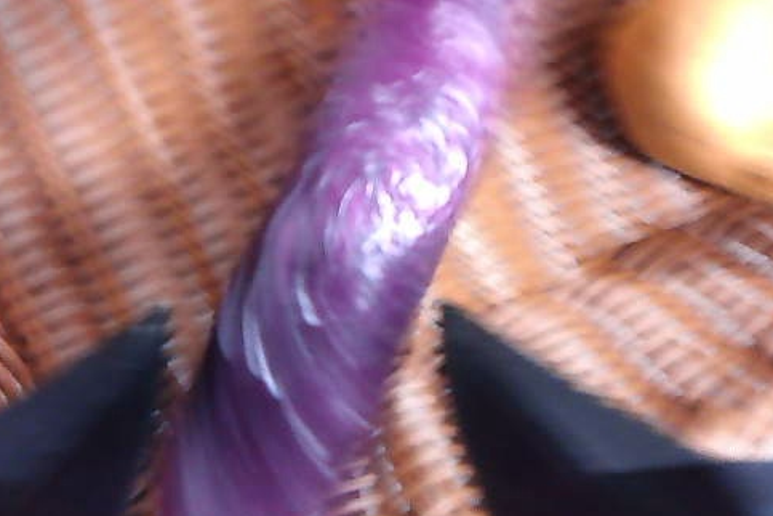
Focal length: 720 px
To be in line with the eggplant at (364, 228), the fingertips should slide 0.009 metres to the right.
The distance between the lens and the eggplant at (364, 228) is 0.108 metres.
To face the eggplant at (364, 228) head-on, the arm should shift in its camera frame up.
